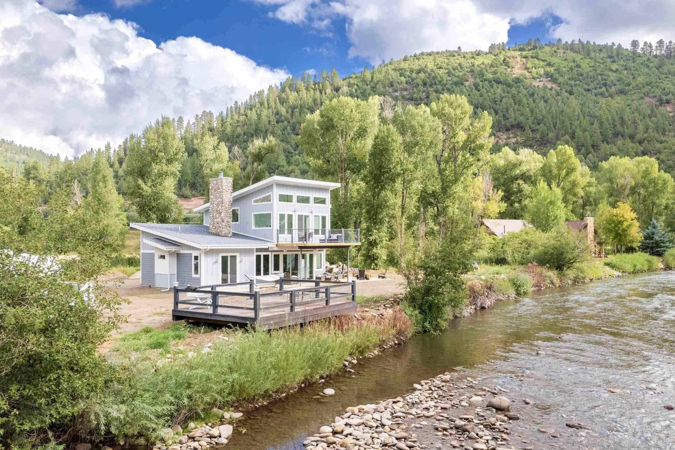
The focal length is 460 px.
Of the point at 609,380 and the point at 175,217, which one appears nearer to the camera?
the point at 609,380

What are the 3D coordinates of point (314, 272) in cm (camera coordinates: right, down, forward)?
(-143, 301, 2934)

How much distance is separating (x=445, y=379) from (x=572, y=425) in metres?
3.89

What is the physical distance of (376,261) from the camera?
110ft

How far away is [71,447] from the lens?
311 inches

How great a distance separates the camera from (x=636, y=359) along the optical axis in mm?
14689

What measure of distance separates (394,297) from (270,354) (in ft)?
35.6

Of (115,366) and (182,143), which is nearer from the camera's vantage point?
(115,366)

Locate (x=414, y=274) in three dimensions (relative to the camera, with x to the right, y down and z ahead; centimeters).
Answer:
(331, 211, 1946)

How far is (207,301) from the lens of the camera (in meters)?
16.6

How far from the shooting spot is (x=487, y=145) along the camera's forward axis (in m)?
34.2

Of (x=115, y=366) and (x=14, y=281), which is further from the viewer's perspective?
(x=115, y=366)

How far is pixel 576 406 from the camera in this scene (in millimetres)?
10828

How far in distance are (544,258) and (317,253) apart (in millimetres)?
20148

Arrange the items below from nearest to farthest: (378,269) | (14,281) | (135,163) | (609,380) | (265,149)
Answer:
(14,281) → (609,380) → (378,269) → (135,163) → (265,149)

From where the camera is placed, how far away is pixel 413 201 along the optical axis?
3264 centimetres

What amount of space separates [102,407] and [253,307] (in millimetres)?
6033

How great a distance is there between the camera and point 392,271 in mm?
36758

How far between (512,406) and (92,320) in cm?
923

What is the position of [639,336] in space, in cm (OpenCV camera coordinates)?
(1198, 441, 1785)

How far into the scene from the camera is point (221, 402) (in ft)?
32.7

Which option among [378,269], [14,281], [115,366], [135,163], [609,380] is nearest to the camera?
[14,281]

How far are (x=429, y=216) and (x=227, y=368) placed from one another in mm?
25832
